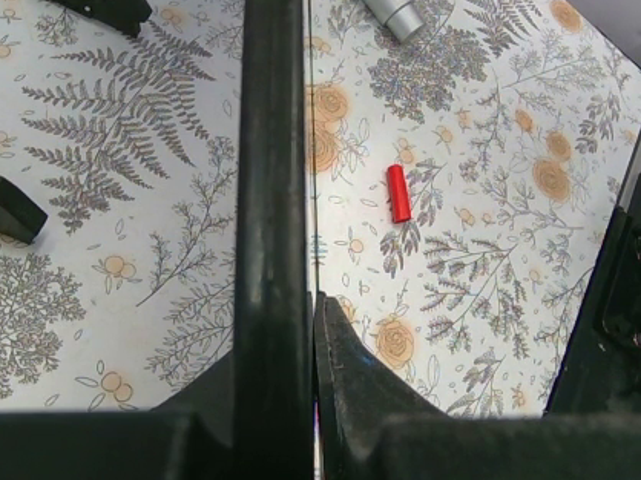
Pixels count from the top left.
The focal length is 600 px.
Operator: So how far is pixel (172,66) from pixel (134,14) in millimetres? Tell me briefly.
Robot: Looks like 37 mm.
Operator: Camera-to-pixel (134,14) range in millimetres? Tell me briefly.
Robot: About 360 mm.
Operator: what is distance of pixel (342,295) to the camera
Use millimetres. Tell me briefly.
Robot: Approximately 367 mm.
